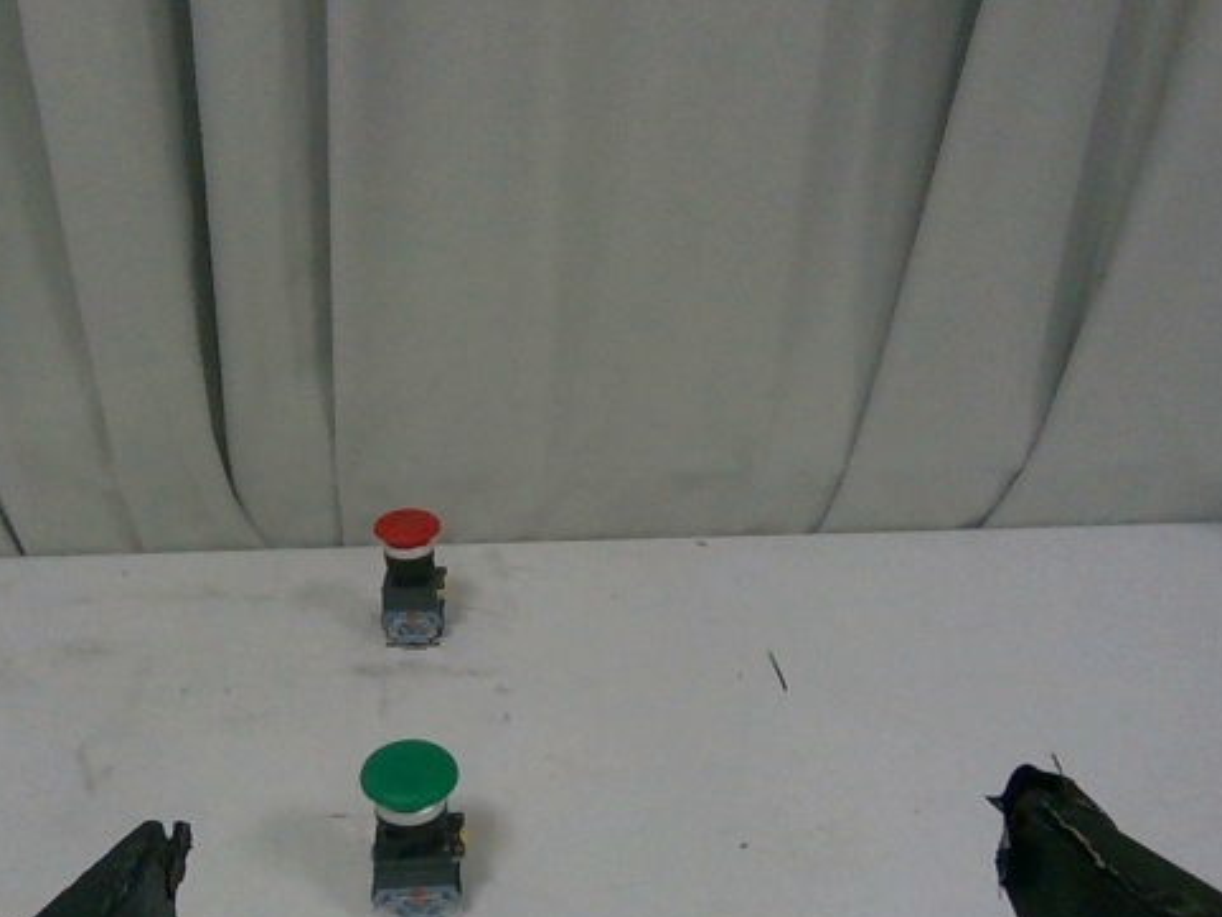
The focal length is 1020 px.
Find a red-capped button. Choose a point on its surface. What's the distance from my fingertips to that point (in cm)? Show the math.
Where the fingertips would meet: at (548, 826), depth ≈ 10.0 cm
Red-capped button: at (402, 529), depth ≈ 57.5 cm
Ahead = object depth − fingertip depth = 57.5 − 10.0 = 47.5 cm
Right of the fingertips ≈ -4.6 cm
Down from the fingertips ≈ -6.2 cm
Distance = √(ahead² + right² + down²) = √(47.5² + (-4.6)² + (-6.2)²) = 48.1 cm
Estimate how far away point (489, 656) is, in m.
0.60
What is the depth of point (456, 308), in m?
0.61
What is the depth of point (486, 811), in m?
0.48
